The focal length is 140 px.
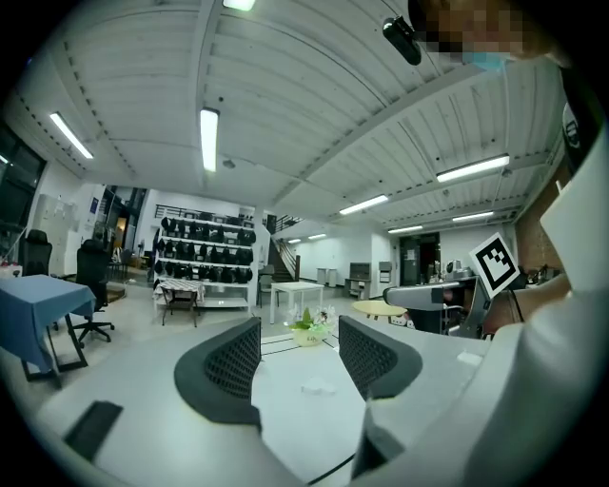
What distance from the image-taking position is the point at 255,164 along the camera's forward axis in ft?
6.81

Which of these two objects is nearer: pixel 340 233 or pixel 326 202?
pixel 326 202

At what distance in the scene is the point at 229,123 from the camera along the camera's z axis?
4.850ft

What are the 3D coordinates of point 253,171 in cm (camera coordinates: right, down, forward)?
(-99.8, -151.8, 266.2)

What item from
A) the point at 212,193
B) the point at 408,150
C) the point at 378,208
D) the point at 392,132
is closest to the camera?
the point at 392,132

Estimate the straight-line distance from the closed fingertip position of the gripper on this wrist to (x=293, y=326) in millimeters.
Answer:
506

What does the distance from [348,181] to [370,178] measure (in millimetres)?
457

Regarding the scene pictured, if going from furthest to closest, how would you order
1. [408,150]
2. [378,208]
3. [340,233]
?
[340,233], [378,208], [408,150]

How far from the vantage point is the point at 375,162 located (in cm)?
212.7

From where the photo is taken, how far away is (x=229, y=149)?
1.99 metres

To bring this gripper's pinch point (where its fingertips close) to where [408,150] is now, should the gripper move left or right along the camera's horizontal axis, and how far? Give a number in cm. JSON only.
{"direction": "right", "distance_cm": 164.3}

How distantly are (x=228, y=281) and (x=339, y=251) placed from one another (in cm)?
421.1

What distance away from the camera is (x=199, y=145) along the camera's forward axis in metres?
1.63

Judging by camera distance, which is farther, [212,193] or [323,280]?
[323,280]

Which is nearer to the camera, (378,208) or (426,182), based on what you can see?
(426,182)

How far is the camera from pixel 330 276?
5.65 m

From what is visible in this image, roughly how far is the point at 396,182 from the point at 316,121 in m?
2.10

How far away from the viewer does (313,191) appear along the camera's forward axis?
3386 millimetres

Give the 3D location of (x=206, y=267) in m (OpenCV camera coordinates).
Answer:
(-1.970, 0.450, 2.601)

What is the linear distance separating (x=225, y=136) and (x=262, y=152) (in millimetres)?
638

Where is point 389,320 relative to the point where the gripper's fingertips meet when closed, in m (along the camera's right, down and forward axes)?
(0.958, 0.772, 1.237)

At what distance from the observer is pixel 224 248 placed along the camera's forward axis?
2.83 metres

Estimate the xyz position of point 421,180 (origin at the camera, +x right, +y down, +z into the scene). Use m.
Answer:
(2.439, -1.353, 2.311)

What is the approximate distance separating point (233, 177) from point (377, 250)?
16.346ft

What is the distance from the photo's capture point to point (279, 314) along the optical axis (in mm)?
3032

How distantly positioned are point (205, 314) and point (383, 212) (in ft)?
17.93

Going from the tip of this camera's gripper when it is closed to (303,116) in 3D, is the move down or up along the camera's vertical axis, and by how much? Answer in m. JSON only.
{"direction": "up", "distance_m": 1.686}
